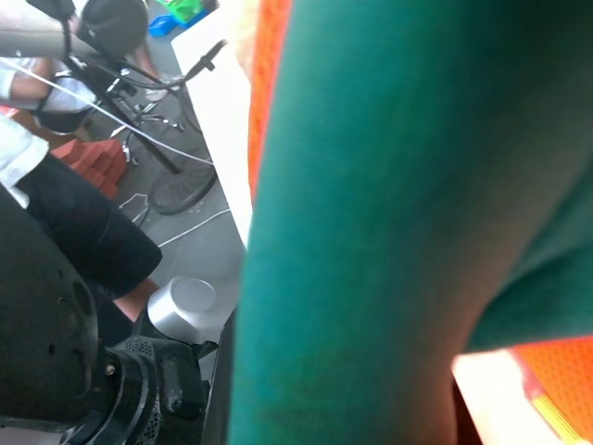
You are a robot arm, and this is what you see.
In this image, the depth of the surface at (332, 429) is roughly 0.05 meters.
The camera sees the surface at (337, 64) at a depth of 0.05 meters.
The depth of the surface at (319, 371) is 0.05 meters.
The distance between the camera and the surface at (544, 204) comes out to 0.06 meters.
The camera is separated from the surface at (114, 241) by 0.77 meters.
Straight-line distance, the surface at (544, 204) to the surface at (332, 429): 0.05 meters.
The surface at (308, 325) appears at a camera distance of 0.05 meters.
